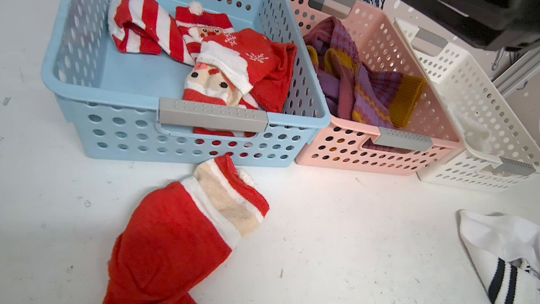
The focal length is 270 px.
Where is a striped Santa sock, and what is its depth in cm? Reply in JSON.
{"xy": [143, 29], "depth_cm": 28.7}
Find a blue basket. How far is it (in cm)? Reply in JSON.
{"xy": [114, 104], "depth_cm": 16.9}
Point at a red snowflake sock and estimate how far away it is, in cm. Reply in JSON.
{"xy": [188, 224], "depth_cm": 22.1}
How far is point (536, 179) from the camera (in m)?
0.574
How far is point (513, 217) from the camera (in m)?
0.419
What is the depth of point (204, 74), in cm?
28.0
